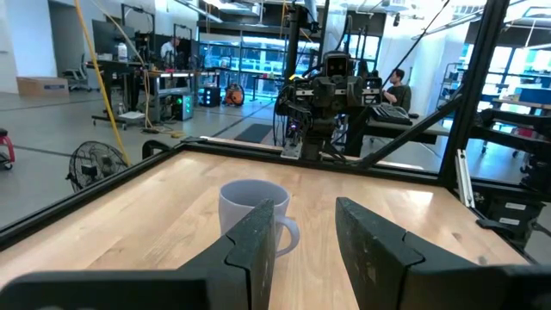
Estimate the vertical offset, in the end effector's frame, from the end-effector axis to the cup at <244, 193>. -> Down 12.2 cm
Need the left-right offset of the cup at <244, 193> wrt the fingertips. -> Left 5.8 cm
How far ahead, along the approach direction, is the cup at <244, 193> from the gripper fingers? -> ~25.0 cm
